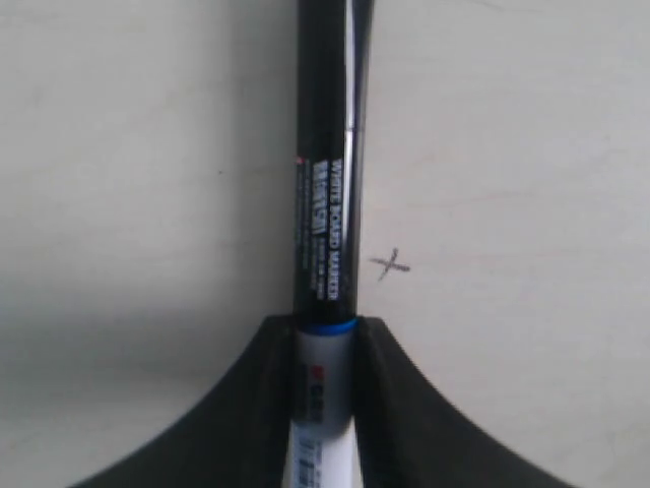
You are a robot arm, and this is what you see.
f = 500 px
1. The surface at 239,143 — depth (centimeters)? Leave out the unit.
11.6
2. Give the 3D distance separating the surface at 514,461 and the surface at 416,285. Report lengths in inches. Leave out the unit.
2.4
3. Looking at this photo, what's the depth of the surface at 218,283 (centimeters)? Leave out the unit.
12.3
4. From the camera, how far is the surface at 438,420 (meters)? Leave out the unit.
0.075
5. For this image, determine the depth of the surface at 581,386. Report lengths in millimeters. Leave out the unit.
129
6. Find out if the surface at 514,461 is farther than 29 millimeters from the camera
Yes
